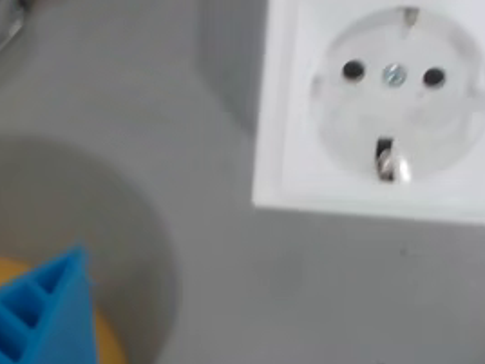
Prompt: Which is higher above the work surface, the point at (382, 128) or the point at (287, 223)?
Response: the point at (382, 128)

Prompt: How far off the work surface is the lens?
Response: about 28.3 cm

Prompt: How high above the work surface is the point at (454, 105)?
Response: about 3.9 cm

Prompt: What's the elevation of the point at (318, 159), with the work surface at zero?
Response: about 5.1 cm

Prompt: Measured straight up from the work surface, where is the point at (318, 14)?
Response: about 5.0 cm

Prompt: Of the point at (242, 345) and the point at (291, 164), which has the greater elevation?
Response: the point at (291, 164)

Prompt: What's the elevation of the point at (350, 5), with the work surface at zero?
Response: about 5.0 cm

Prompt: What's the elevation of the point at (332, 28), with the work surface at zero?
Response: about 5.0 cm

